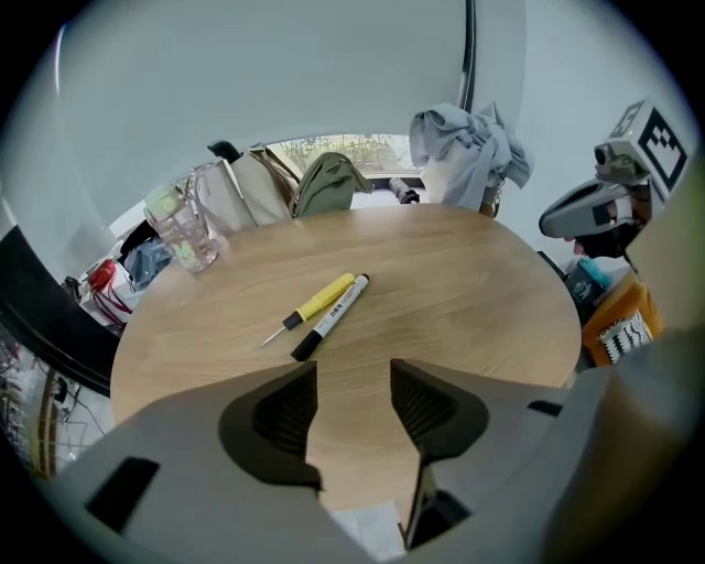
depth from camera for the surface at column 293, row 182
Give it in centimeters.
Answer: 48.8
Depth reading at the yellow-handled screwdriver near column 321, row 297? Give it in centimeters.
Answer: 21.1
Tell me how far into the scene the surface at column 389, row 407 sits, measured from the camera. Give it in centimeters.
Answer: 13.9
Looking at this photo, would you say the surface at column 285, row 160 is nearer to the camera than the surface at column 281, row 237?
Answer: Nope.
